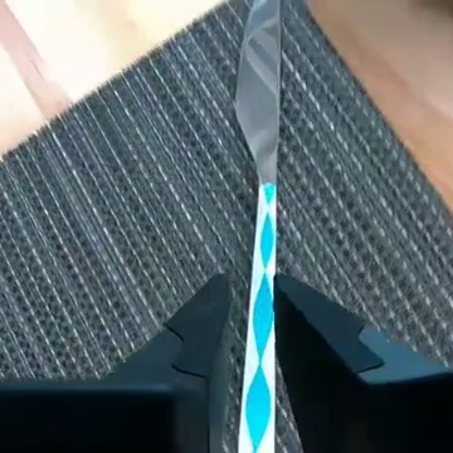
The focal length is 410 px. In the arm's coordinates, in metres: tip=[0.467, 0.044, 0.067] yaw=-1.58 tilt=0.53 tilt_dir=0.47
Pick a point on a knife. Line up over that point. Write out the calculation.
Knife: pixel (262, 239)
Where the gripper would land: (288, 286)
Error right in the picture ≈ -0.010 m
Error up in the picture ≈ 0.020 m
Picture right, in the arm's axes = (cos(yaw), sin(yaw)) = (cos(-1.58), sin(-1.58)) = (-0.009, -1.000)
Picture up, in the arm's axes = (-sin(yaw), cos(yaw)) = (1.000, -0.009)
Move = error right * picture right + error up * picture up = -0.010 * (-0.009, -1.000) + 0.020 * (1.000, -0.009) = (0.020, 0.010) m
Goal = tip + move = (0.467, 0.044) + (0.020, 0.010) = (0.487, 0.054) m
Length of the move = sqrt(0.020^2 + 0.010^2) = 0.022 m
Lined up to begin with (within 0.02 m)? 0.022 >= 0.02, so no
